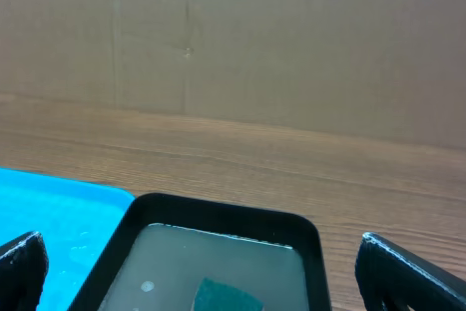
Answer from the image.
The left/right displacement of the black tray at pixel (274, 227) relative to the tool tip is 8 cm to the right.
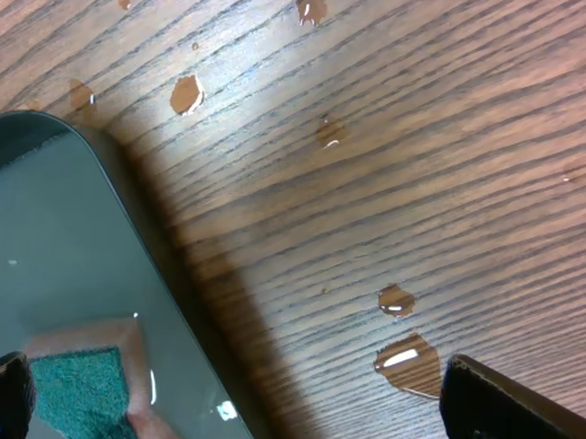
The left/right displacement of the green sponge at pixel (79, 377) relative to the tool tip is 7 cm to the left.
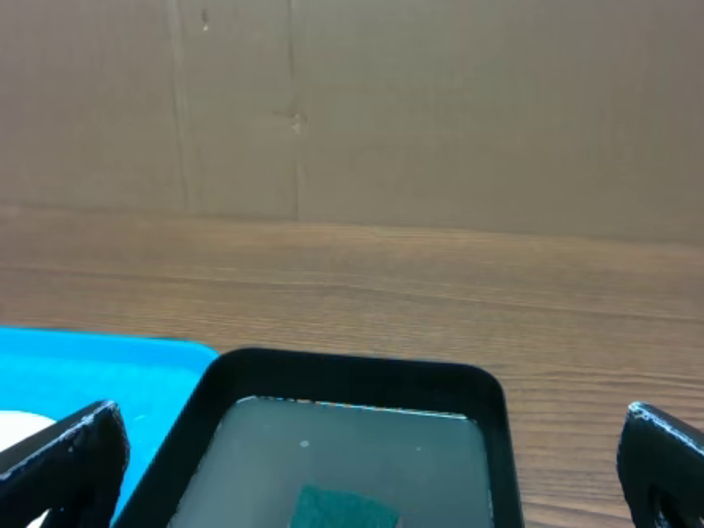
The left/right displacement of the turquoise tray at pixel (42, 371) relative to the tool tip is 25 cm to the left.
